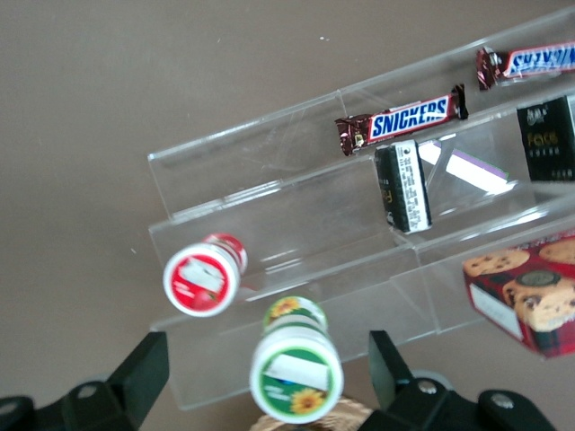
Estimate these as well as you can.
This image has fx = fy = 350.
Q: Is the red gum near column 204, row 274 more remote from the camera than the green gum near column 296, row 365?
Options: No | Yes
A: Yes
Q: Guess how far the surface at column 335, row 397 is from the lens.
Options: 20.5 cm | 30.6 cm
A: 20.5 cm
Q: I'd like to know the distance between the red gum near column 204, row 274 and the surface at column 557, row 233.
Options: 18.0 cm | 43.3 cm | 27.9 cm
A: 27.9 cm
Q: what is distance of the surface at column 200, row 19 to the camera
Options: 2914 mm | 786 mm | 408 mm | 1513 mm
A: 408 mm
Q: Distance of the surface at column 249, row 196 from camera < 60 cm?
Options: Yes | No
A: Yes
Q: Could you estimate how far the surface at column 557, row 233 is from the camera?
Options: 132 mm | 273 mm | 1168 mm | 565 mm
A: 273 mm
